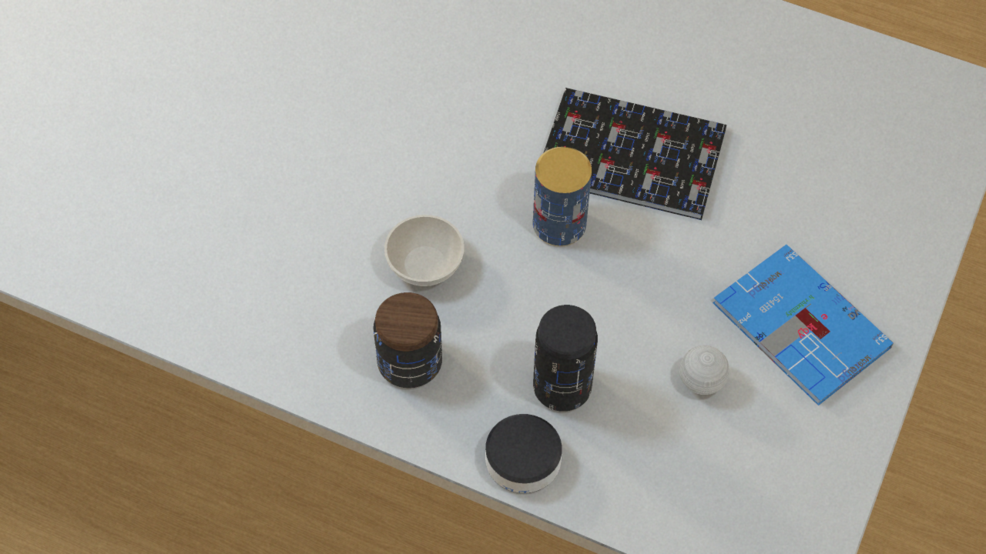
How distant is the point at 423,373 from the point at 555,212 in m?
0.25

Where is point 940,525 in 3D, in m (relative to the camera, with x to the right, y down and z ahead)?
(0.695, 0.387, 2.477)

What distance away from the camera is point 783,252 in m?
1.93

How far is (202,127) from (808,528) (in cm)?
90.5

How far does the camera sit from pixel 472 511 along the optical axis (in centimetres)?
248.5

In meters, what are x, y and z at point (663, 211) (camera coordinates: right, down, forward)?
(0.211, -0.082, 1.977)

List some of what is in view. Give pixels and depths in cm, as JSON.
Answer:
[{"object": "jar", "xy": [565, 358], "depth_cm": 172.2}]

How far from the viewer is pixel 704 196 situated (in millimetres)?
1975

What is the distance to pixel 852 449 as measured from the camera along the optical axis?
5.925ft

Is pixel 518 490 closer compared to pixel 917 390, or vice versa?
pixel 518 490

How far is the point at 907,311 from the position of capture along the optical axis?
1.90 meters

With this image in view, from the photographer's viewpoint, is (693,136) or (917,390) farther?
(917,390)

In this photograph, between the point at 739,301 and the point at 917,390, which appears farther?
the point at 917,390

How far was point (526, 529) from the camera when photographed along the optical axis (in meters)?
2.47

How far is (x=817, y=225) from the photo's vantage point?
1.97 metres

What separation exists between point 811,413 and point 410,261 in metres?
0.51

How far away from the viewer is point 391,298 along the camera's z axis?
1.79 metres

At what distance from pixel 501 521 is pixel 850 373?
79.6 centimetres
